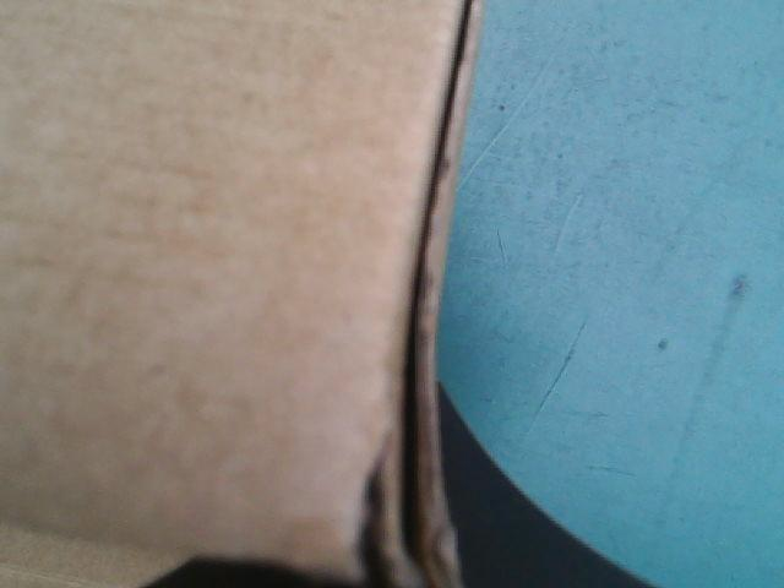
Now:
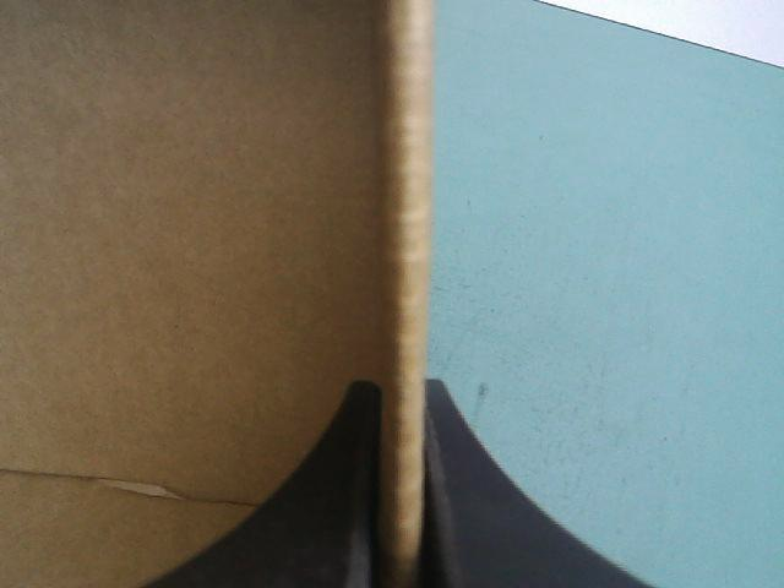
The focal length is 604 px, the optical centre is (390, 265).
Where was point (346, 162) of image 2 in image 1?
out of view
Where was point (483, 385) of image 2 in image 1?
[739, 277]
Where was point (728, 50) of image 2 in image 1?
out of view
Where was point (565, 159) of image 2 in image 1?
out of view
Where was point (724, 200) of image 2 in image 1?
out of view
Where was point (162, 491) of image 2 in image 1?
out of view
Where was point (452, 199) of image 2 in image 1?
out of view
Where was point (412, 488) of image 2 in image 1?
moved
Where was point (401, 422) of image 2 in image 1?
moved
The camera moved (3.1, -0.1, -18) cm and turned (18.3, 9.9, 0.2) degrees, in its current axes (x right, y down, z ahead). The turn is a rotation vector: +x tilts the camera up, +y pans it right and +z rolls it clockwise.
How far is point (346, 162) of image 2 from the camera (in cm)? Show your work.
Match in image 1: out of view, so can't triangulate
Depth ≈ 16.9 cm
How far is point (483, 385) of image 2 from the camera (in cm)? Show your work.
Match in image 1: (739, 277)
Lens distortion: small
Without the rotation = (739, 277) rotated by (-18.3, -9.9, -0.2) degrees = (626, 468)
Disparity in x = 626 - 483 = 143 px
Pixels from centre = 626 - 390 = 236 px
Depth = (focal length × move right - pixels from centre × move ahead) / disparity = (604 × 3.1 - 236 × (-18)) / 143 = (1872.4 - (-4248)) / 143 = 6120.4 / 143 = 42.8 cm
